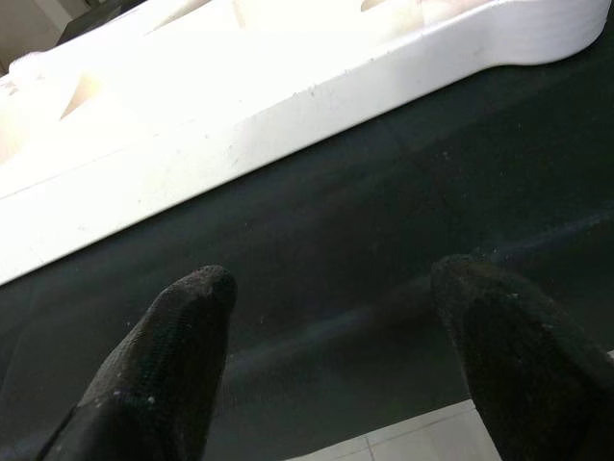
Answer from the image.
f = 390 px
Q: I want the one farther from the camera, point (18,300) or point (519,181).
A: Point (18,300).
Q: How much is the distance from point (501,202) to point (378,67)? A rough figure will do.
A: 8 cm.
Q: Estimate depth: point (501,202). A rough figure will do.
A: 16 cm.
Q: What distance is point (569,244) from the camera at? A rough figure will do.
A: 14 cm.
